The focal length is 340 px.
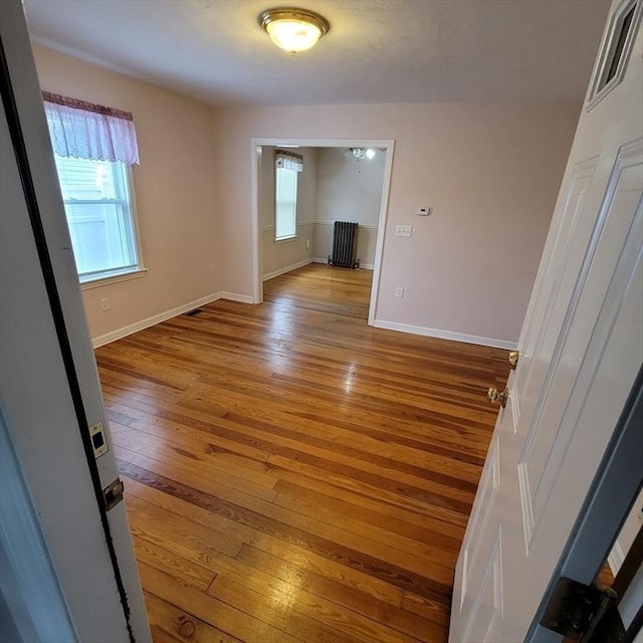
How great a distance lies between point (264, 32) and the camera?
199cm

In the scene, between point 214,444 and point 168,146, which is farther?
point 168,146

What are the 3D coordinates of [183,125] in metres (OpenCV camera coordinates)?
(-1.49, -2.12, 3.64)

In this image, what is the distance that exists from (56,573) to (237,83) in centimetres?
352

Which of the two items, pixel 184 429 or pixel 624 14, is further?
pixel 184 429

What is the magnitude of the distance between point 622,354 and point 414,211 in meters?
3.49

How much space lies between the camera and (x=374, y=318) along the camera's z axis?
13.4ft

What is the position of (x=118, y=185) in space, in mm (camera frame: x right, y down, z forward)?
(-1891, -1265, 3131)

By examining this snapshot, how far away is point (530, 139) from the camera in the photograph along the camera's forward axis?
10.0 ft

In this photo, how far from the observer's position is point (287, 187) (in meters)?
6.18

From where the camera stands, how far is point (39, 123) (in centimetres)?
44

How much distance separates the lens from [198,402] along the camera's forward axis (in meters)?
2.45

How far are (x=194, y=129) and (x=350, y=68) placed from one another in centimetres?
213

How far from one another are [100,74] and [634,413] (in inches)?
151

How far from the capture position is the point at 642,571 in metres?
0.35

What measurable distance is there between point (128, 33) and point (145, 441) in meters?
2.54

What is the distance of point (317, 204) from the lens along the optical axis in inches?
290

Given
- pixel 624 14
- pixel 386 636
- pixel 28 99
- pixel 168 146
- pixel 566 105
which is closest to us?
pixel 28 99

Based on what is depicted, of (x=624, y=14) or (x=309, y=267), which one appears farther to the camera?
(x=309, y=267)

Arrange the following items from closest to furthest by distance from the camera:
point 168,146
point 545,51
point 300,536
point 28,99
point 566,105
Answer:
point 28,99
point 300,536
point 545,51
point 566,105
point 168,146

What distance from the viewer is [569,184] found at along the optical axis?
82 cm

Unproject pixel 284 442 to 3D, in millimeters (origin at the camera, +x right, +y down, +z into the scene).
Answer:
(-228, 754, 2098)

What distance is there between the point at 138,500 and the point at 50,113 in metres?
2.74
